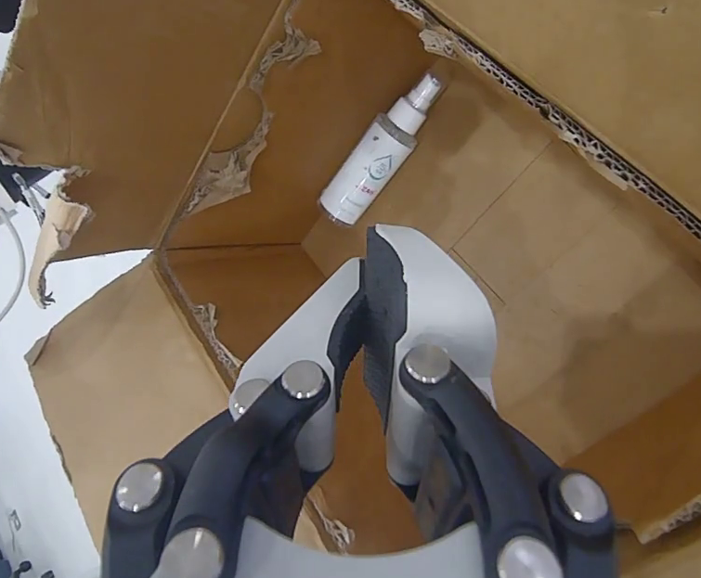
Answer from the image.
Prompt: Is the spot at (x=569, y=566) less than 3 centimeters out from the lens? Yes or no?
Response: No.

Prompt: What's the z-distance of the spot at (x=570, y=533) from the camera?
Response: 7 centimeters.

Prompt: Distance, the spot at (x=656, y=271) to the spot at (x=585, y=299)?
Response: 5 centimeters.

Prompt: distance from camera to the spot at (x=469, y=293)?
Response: 10 centimeters.

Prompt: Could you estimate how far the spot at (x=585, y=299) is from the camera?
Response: 30 centimeters.

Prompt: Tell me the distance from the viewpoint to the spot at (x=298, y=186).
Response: 37 centimeters.

